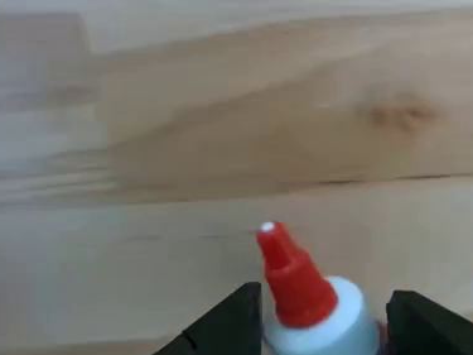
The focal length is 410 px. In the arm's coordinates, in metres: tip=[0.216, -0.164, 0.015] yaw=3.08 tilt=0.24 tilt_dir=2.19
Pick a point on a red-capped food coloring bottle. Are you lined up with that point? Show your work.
Red-capped food coloring bottle: pixel (309, 334)
Where the gripper would land: (330, 303)
Error right in the image ≈ -0.008 m
Error up in the image ≈ 0.001 m
Image right, in the arm's axes = (cos(yaw), sin(yaw)) = (cos(3.08), sin(3.08)) = (-0.998, 0.062)
Image up, in the arm's axes = (-sin(yaw), cos(yaw)) = (-0.062, -0.998)
Move = error right * image right + error up * image up = -0.008 * (-0.998, 0.062) + 0.001 * (-0.062, -0.998) = (0.008, -0.001) m
New position = tip + move = (0.216, -0.164) + (0.008, -0.001) = (0.224, -0.165) m
Length of the move = sqrt(0.008^2 + (-0.001)^2) = 0.008 m
Lined up (within 0.02 m)? 0.008 < 0.02, so yes
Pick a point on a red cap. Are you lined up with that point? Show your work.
Red cap: pixel (304, 294)
Where the gripper would land: (330, 303)
Error right in the image ≈ -0.009 m
Error up in the image ≈ 0.010 m
Image right, in the arm's axes = (cos(yaw), sin(yaw)) = (cos(3.08), sin(3.08)) = (-0.998, 0.062)
Image up, in the arm's axes = (-sin(yaw), cos(yaw)) = (-0.062, -0.998)
Move = error right * image right + error up * image up = -0.009 * (-0.998, 0.062) + 0.010 * (-0.062, -0.998) = (0.008, -0.011) m
New position = tip + move = (0.216, -0.164) + (0.008, -0.011) = (0.224, -0.175) m
Length of the move = sqrt(0.008^2 + (-0.011)^2) = 0.014 m
Lined up (within 0.02 m)? 0.014 < 0.02, so yes
